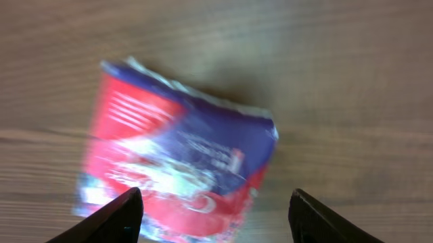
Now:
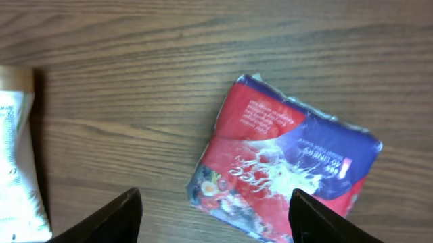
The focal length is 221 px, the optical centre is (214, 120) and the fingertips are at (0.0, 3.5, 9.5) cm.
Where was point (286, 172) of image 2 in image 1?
[170, 171]
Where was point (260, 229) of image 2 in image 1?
[156, 231]
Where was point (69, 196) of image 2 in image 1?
out of view
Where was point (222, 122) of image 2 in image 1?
[96, 121]
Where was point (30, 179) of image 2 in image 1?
out of view
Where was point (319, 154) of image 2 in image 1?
[203, 148]
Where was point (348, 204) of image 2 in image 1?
[243, 198]
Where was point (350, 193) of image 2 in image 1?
[245, 187]
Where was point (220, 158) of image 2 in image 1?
[94, 162]
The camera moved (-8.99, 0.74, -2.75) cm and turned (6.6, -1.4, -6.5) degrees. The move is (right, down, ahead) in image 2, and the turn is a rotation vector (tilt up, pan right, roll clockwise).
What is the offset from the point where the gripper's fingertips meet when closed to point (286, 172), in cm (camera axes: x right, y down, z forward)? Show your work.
Same point in image 1: (170, 171)
Lens distortion: small
Corrected for the turn = (170, 171) rotated by (-6.6, 1.4, 6.5) degrees = (167, 193)
Disparity in x = 167 - 286 = -119 px
Pixels from centre = 167 - 214 = -47 px
Depth = (focal length * move right - pixels from centre * move ahead) / disparity = (221 * (-8.99) - (-47) * (-2.75)) / (-119) = (-1986.79 - 129.25) / (-119) = -2116.04 / (-119) = 17.8 cm
Right of the camera = (x - centre x) * depth / focal length = (286 - 214) * 17.8 / 221 = 5.8 cm
Down from the camera = (y - centre y) * depth / focal length = (172 - 120) * 17.8 / 221 = 4.2 cm
Offset = (right, down, depth) - fingertips = (5.8, 4.2, 17.8) - (0.0, 3.5, 9.5) = (5.8, 0.7, 8.3) cm
If I closed now, would that point be between the fingertips? no
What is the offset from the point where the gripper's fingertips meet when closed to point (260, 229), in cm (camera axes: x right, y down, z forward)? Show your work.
Same point in image 1: (156, 231)
Lens distortion: small
Corrected for the turn = (156, 231) rotated by (-6.6, 1.4, 6.5) degrees = (144, 256)
Disparity in x = 144 - 260 = -116 px
Pixels from centre = 144 - 214 = -70 px
Depth = (focal length * move right - pixels from centre * move ahead) / disparity = (221 * (-8.99) - (-70) * (-2.75)) / (-116) = (-1986.79 - 192.5) / (-116) = -2179.29 / (-116) = 18.8 cm
Right of the camera ~ 4.0 cm
Down from the camera ~ 9.4 cm
Offset = (right, down, depth) - fingertips = (4.0, 9.4, 18.8) - (0.0, 3.5, 9.5) = (4.0, 5.9, 9.3) cm
If I closed now, would that point be between the fingertips? no
